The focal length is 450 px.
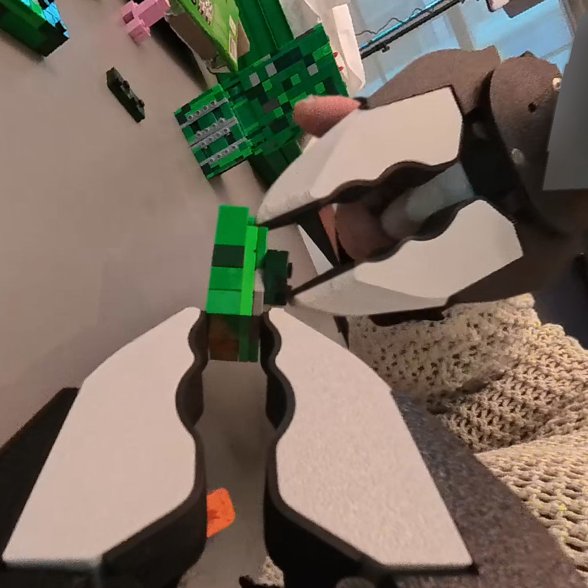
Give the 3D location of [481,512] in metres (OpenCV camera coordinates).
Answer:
(0.028, 0.035, 0.071)

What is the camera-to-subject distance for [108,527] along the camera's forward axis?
0.197 feet

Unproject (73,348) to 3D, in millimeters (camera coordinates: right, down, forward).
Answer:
(-84, 21, 158)

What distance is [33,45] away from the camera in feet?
0.727

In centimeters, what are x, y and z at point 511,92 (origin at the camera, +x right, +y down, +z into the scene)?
(7.9, -7.3, 19.4)

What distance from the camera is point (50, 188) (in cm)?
18.8

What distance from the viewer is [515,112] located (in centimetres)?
19.2

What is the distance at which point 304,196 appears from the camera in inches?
5.91

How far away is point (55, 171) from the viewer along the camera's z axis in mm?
197

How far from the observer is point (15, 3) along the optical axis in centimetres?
19.7

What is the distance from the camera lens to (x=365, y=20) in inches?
168.27

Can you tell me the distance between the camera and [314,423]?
0.085m
